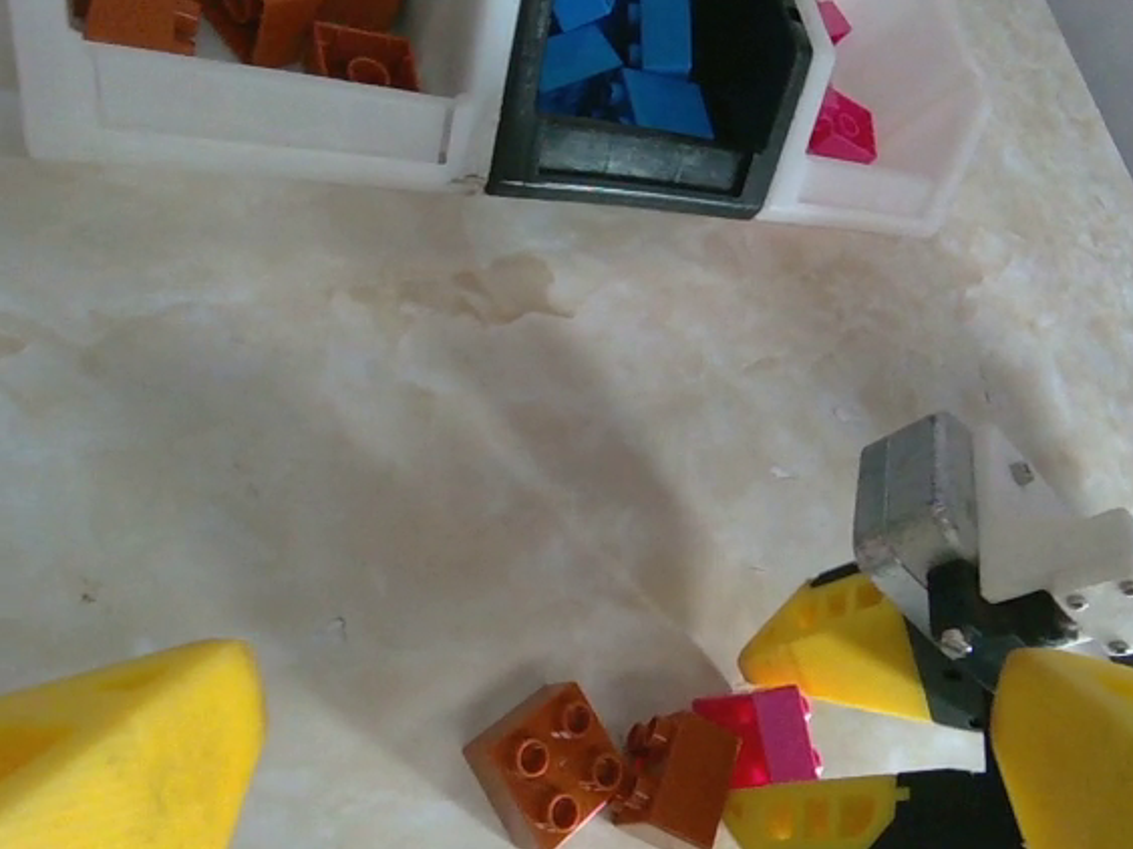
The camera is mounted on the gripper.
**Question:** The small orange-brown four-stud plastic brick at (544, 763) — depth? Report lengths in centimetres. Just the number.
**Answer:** 20.3

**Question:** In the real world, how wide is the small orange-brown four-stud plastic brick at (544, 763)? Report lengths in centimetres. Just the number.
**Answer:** 3.4

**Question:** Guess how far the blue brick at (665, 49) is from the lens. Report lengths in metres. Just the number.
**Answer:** 0.304

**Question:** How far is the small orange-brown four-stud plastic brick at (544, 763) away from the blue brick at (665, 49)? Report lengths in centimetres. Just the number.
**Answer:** 25.3

